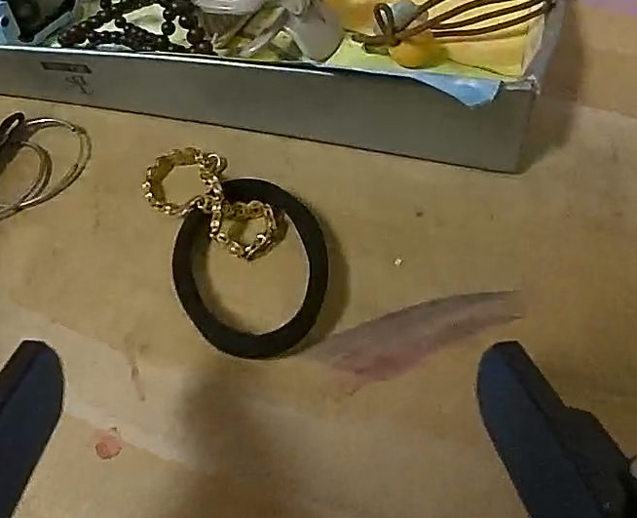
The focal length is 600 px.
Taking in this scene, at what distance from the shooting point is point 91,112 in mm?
223

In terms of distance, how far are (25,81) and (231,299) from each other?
0.450 ft

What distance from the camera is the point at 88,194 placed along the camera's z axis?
197 mm

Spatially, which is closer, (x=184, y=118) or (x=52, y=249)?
(x=52, y=249)

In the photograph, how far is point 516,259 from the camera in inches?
6.74

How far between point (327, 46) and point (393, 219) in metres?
0.09

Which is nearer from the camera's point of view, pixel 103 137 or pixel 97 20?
pixel 103 137

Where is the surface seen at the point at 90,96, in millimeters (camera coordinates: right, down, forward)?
(-89, -62, 215)

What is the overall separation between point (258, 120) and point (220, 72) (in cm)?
2.4

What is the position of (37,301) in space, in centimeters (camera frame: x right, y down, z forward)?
(-8.6, 1.5, 17.0)

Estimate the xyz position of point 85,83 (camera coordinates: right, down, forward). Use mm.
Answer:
(-89, -66, 209)

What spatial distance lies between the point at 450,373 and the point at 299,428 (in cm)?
4.1

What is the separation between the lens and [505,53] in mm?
222

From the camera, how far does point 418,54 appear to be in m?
0.22

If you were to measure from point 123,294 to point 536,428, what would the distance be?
0.407 feet

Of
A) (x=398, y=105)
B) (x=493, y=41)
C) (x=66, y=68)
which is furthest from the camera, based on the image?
(x=493, y=41)

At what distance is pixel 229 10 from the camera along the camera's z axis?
0.656ft

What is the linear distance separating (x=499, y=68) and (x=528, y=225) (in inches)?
2.97

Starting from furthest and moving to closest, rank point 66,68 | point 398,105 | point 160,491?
point 66,68
point 398,105
point 160,491

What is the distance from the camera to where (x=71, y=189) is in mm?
199

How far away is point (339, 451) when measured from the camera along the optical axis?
14.1cm

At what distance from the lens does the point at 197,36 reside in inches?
7.85
